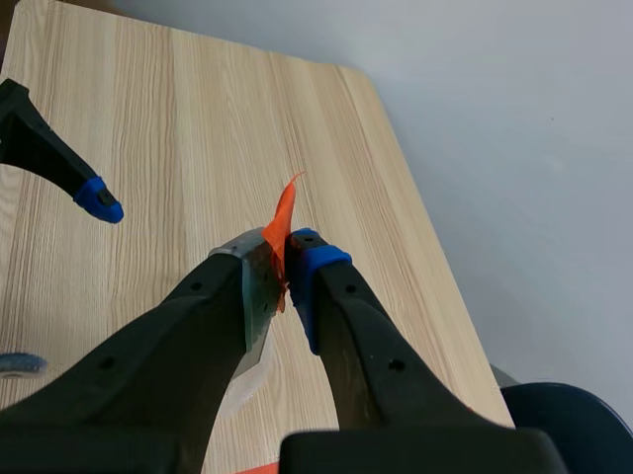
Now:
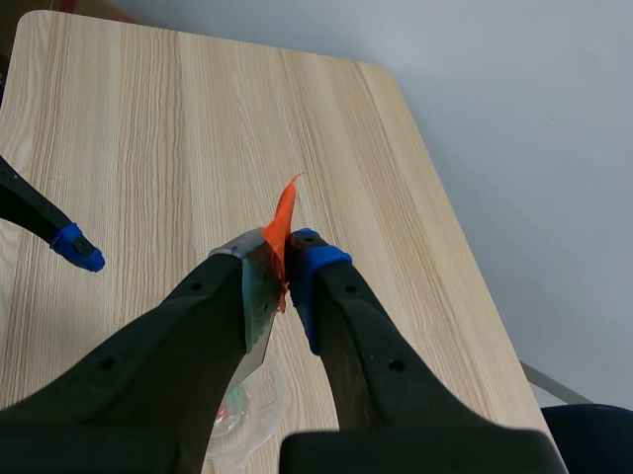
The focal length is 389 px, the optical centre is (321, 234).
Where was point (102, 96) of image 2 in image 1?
[97, 82]
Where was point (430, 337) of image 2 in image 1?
[401, 320]
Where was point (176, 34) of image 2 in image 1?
[169, 29]
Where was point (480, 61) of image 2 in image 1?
[452, 74]
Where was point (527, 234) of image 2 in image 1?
[491, 237]
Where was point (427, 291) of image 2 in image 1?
[399, 279]
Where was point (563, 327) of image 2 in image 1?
[521, 327]
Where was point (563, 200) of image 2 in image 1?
[523, 206]
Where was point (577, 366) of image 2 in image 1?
[533, 365]
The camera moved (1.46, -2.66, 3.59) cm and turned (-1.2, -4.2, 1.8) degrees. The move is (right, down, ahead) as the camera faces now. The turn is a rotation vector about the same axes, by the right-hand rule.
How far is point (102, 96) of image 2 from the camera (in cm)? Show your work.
In image 1: (97, 82)
Lens distortion: small
Without the rotation = (97, 82) rotated by (1.2, 4.2, -1.8) degrees = (127, 85)
Shift in x = 127 - 102 = 25 px
Pixels from centre = 127 - 321 = -194 px
Depth = (focal length · move right - pixels from centre · move ahead) / shift = (389 · 1.46 - (-194) · 3.59) / 25 = (567.94 - (-696.46)) / 25 = 1264.4 / 25 = 50.6 cm
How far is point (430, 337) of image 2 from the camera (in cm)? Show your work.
In image 1: (401, 320)
Lens distortion: small
Without the rotation = (401, 320) rotated by (1.2, 4.2, -1.8) degrees = (433, 310)
Shift in y = 310 - 337 = -27 px
Pixels from centre = 310 - 234 = 76 px
Depth = (focal length · move down - pixels from centre · move ahead) / shift = (389 · (-2.66) - 76 · 3.59) / (-27) = (-1034.74 - 272.84) / (-27) = -1307.58 / (-27) = 48.4 cm
